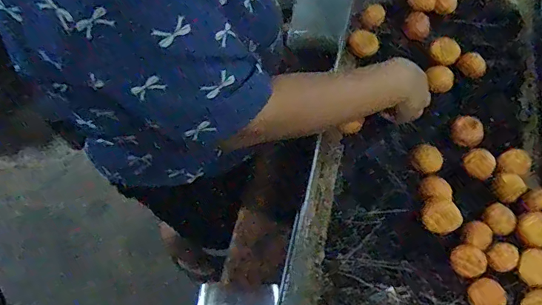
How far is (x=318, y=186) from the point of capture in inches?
26.65

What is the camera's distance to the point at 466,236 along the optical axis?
0.618 metres

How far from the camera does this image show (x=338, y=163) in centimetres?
69.7

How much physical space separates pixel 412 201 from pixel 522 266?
6.51 inches

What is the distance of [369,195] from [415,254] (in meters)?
0.109

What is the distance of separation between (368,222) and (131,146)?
1.277ft

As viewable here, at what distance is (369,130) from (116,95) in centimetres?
39.8

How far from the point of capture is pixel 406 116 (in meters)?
0.673

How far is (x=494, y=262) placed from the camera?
611 mm

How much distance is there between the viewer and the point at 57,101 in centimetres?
59.2

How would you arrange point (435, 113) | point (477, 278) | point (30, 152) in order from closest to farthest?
1. point (477, 278)
2. point (30, 152)
3. point (435, 113)

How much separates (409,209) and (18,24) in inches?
22.21

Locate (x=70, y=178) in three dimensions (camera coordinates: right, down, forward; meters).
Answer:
(-0.337, 0.044, 0.726)

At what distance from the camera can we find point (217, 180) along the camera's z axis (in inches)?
30.97

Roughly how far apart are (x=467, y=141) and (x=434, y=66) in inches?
5.56

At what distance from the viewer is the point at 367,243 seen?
0.645 m

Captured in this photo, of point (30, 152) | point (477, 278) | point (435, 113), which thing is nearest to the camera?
point (477, 278)

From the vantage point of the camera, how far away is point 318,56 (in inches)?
34.17

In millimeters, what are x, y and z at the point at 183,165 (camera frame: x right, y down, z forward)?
(-150, 22, 749)

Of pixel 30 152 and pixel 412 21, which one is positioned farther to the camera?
pixel 412 21

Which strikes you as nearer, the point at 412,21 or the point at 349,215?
the point at 349,215

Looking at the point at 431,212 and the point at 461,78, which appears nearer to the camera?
the point at 431,212

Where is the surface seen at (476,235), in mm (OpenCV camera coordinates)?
(290, 118, 616)
